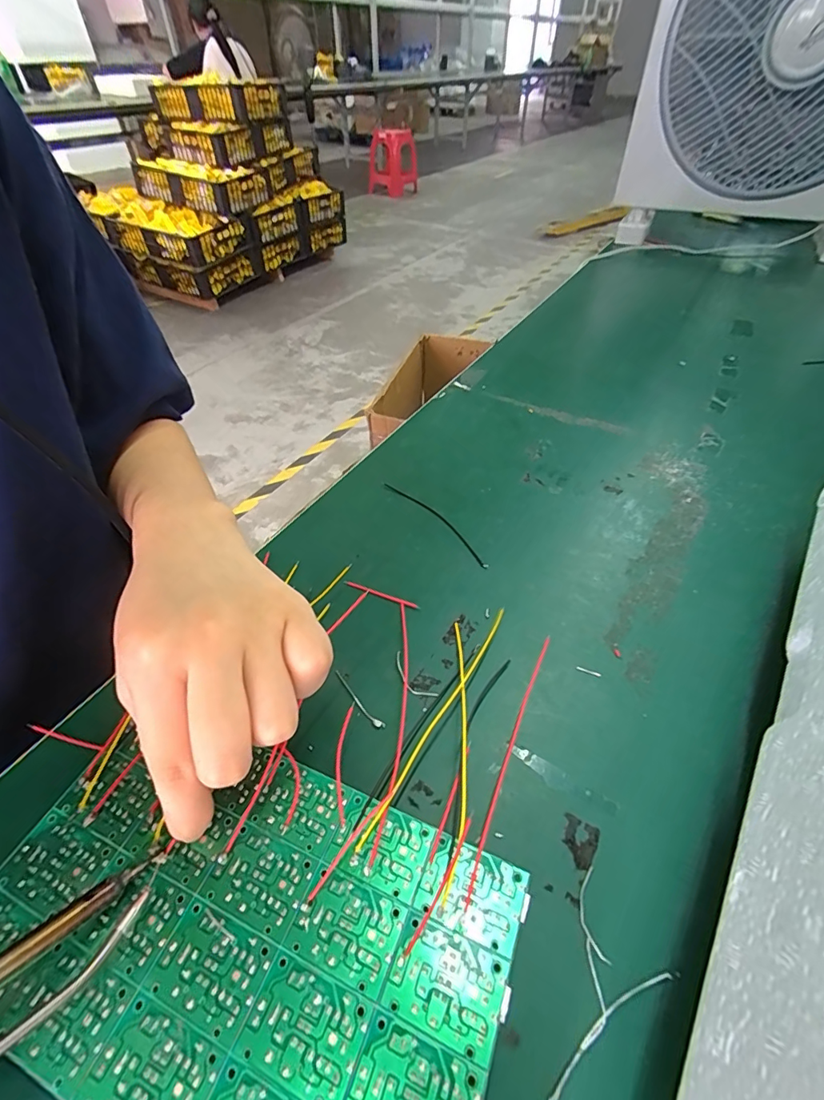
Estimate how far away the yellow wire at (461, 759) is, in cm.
20.3
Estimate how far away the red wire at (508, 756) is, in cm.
20.1
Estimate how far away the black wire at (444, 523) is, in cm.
31.0
